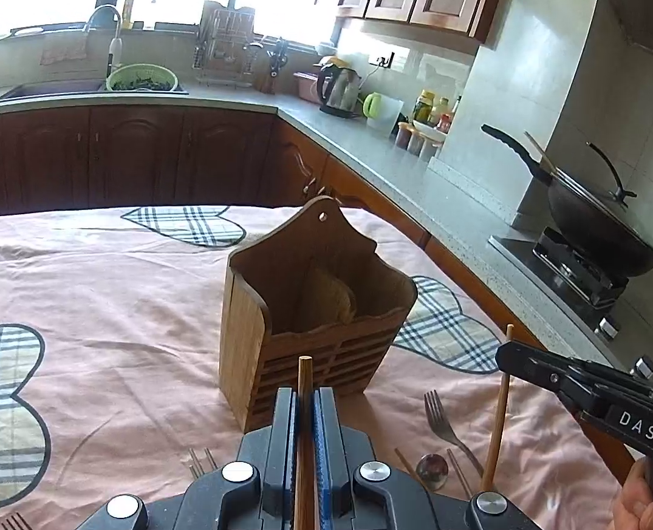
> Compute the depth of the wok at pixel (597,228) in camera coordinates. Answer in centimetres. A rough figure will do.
The wok at pixel (597,228) sits about 67 centimetres away.
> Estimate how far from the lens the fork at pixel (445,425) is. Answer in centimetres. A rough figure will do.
32 centimetres or so.
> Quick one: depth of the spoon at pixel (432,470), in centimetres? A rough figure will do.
The camera is 28 centimetres from the spoon at pixel (432,470).
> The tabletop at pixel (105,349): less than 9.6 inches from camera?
no
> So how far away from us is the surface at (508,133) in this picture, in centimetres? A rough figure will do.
Estimated at 94 centimetres.
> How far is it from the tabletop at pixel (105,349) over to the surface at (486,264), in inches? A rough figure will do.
26 inches or so.
